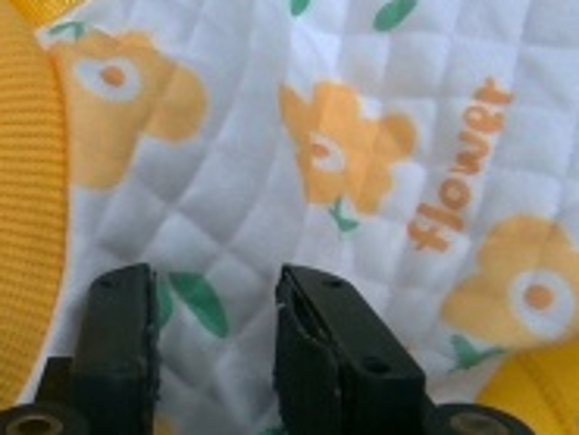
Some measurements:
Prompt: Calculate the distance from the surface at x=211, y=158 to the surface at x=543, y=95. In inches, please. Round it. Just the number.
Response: 3

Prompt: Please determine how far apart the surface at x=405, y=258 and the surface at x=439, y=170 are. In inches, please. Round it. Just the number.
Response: 1

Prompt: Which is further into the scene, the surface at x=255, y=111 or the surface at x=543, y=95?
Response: surface at x=543, y=95

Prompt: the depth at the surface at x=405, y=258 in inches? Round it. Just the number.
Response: 5

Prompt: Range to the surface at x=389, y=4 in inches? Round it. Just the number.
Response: 5

